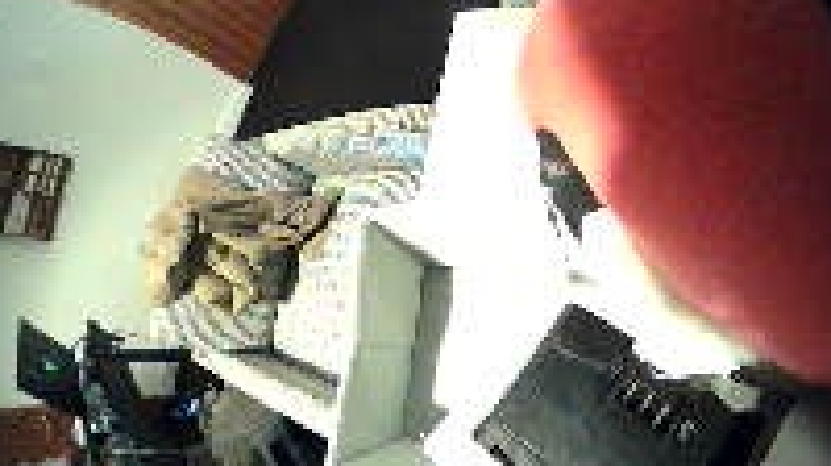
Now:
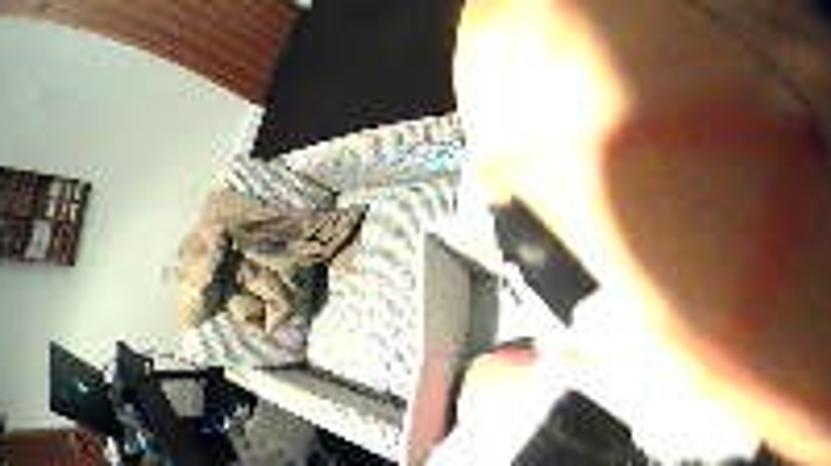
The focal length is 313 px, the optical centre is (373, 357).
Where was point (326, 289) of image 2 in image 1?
[295, 273]
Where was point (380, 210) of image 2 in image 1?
[353, 195]
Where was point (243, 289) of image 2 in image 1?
[210, 271]
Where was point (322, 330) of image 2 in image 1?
[289, 315]
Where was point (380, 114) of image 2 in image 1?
[363, 99]
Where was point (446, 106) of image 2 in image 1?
[430, 94]
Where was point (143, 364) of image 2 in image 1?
[111, 343]
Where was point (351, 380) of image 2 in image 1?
[317, 367]
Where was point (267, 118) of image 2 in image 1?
[255, 98]
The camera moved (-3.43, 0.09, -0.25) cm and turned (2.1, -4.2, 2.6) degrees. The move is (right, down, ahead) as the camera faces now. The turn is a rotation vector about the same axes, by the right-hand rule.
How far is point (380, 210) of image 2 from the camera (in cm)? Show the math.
In image 1: (353, 195)
Lens distortion: too large to triangulate
Depth by eye ≈ 86.7 cm
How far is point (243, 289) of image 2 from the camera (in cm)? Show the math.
In image 1: (210, 271)
Lens distortion: too large to triangulate
Depth by eye ≈ 82.2 cm
